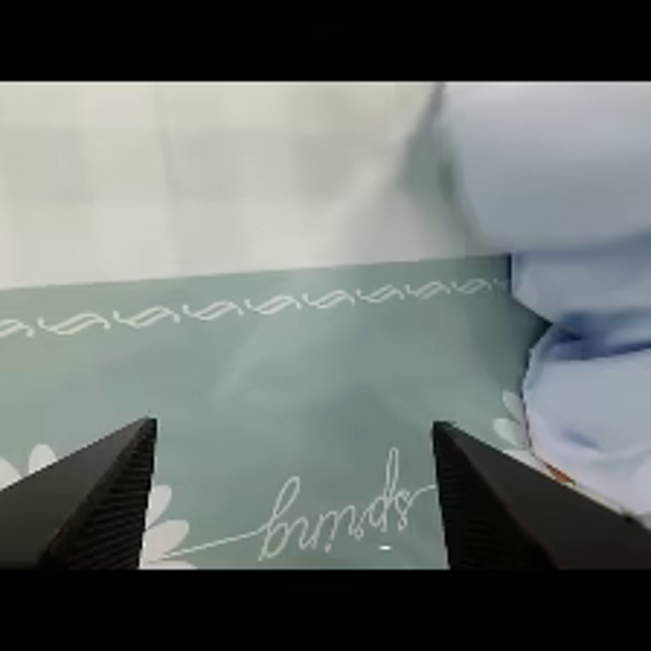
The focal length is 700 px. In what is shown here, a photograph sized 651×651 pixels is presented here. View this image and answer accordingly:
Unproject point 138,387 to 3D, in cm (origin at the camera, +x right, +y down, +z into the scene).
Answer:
(-8.0, 2.5, 33.6)

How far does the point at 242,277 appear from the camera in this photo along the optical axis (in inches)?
14.63

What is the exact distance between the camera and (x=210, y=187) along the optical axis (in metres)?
0.37

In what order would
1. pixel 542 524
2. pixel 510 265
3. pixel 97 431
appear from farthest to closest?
1. pixel 510 265
2. pixel 97 431
3. pixel 542 524

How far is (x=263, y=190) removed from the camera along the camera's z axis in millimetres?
385

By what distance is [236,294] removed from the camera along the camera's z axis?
1.209 ft

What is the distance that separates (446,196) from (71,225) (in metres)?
0.23

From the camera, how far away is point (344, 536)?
1.214 feet

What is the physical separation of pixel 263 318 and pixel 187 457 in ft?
0.28

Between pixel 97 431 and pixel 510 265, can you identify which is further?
pixel 510 265

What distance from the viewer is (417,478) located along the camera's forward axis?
39.7 centimetres

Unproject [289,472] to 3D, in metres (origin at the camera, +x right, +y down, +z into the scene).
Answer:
(-0.007, 0.071, 0.363)

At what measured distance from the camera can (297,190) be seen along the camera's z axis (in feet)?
1.30

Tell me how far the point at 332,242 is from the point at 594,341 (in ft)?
0.61

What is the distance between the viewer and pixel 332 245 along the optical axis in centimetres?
40.0

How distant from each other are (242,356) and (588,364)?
23.4cm

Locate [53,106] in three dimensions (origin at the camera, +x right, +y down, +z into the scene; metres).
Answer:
(-0.121, -0.112, 0.339)

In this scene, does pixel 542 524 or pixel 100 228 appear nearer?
pixel 542 524

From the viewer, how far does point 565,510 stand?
88 mm

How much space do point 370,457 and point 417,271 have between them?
4.62 inches

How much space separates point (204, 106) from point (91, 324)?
136 millimetres

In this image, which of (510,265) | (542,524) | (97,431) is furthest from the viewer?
(510,265)
